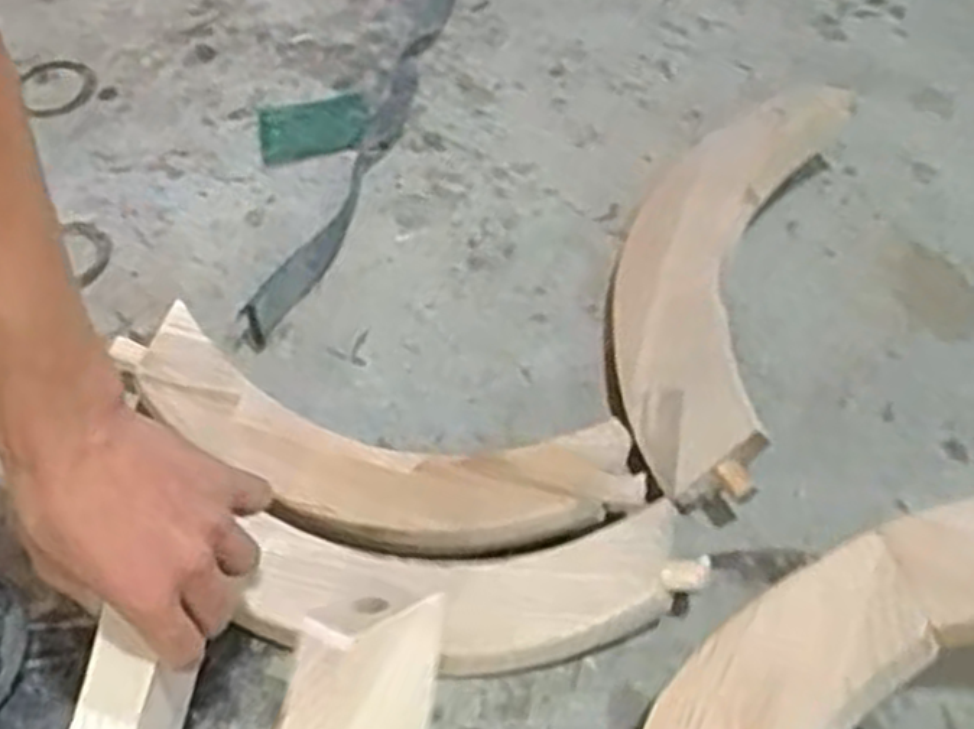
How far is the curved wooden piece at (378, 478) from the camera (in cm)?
64.9
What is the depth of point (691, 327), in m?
0.67
